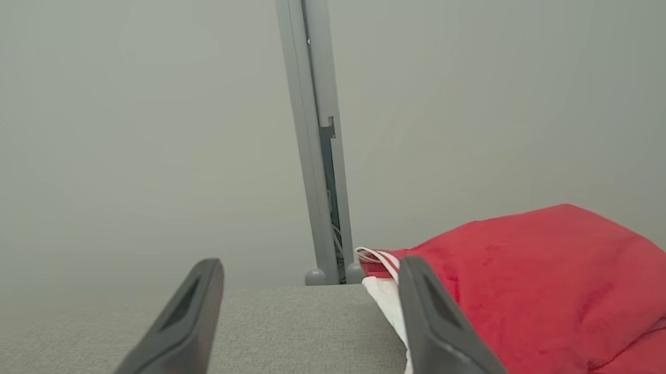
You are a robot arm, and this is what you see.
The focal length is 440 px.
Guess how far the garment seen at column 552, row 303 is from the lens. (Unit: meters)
It's about 0.289 meters away.

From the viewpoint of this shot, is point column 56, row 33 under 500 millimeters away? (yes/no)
no

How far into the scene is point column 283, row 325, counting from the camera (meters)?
Approximately 0.379 meters.

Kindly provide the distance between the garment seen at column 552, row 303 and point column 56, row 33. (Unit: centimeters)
Roughly 77.9 centimeters.

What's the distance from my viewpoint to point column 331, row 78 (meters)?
That's 0.679 meters.

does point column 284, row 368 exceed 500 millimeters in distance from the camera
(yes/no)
no

